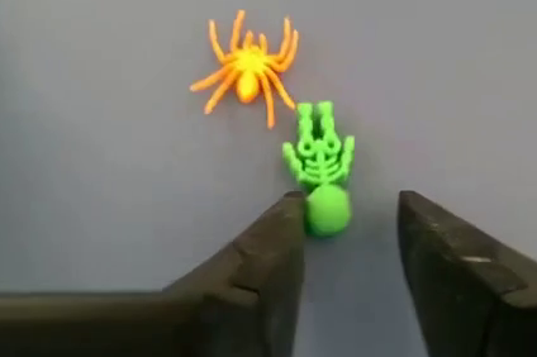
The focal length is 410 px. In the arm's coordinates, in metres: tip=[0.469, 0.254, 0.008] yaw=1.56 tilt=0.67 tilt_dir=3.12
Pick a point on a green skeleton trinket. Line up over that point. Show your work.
Green skeleton trinket: at (321, 165)
Going straight down, the gripper lands at: (353, 212)
Error right in the image: about -0.009 m
Error up in the image: about 0.011 m
Image right, in the arm's axes = (cos(yaw), sin(yaw)) = (cos(1.56), sin(1.56)) = (0.011, 1.000)
Image up, in the arm's axes = (-sin(yaw), cos(yaw)) = (-1.000, 0.011)
Move = error right * image right + error up * image up = -0.009 * (0.011, 1.000) + 0.011 * (-1.000, 0.011) = (-0.011, -0.009) m
Target = tip + move = (0.469, 0.254) + (-0.011, -0.009) = (0.458, 0.245) m
Distance to move = sqrt((-0.011)^2 + (-0.009)^2) = 0.014 m
Lined up before moving (within 0.02 m)? 0.014 < 0.02, so yes
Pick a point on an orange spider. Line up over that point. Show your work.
Orange spider: at (247, 67)
Going straight down, the gripper lands at: (353, 212)
Error right in the image: about -0.029 m
Error up in the image: about 0.041 m
Image right, in the arm's axes = (cos(yaw), sin(yaw)) = (cos(1.56), sin(1.56)) = (0.011, 1.000)
Image up, in the arm's axes = (-sin(yaw), cos(yaw)) = (-1.000, 0.011)
Move = error right * image right + error up * image up = -0.029 * (0.011, 1.000) + 0.041 * (-1.000, 0.011) = (-0.041, -0.029) m
Target = tip + move = (0.469, 0.254) + (-0.041, -0.029) = (0.428, 0.225) m
Distance to move = sqrt((-0.041)^2 + (-0.029)^2) = 0.050 m
Lined up before moving (within 0.02 m)? 0.050 >= 0.02, so no
